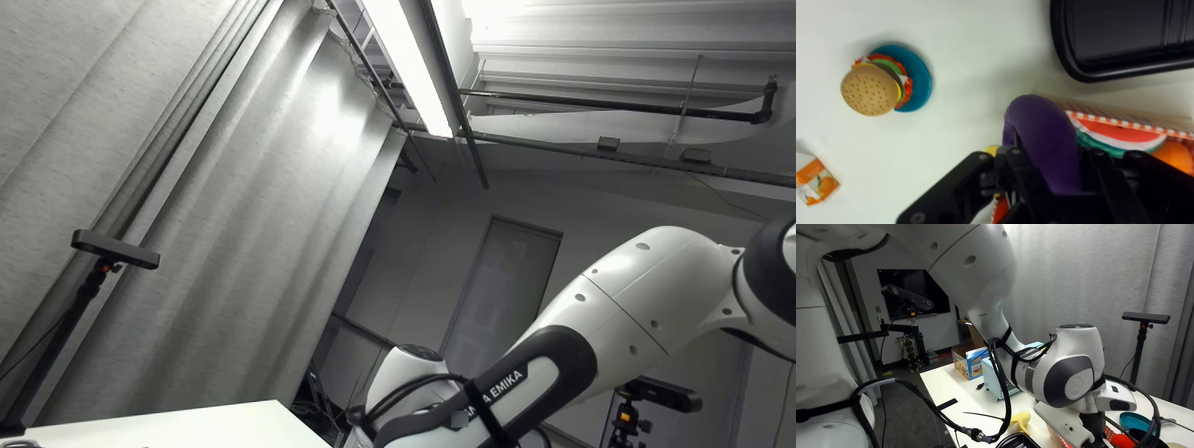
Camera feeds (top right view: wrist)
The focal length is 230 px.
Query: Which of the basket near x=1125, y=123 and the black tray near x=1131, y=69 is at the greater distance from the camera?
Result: black tray
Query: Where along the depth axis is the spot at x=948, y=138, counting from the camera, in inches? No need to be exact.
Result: 15
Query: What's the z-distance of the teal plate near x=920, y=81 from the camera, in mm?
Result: 322
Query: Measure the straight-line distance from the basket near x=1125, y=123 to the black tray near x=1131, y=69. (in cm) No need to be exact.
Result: 8
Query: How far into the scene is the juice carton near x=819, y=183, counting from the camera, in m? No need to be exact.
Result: 0.42
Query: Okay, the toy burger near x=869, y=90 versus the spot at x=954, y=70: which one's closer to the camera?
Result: toy burger near x=869, y=90
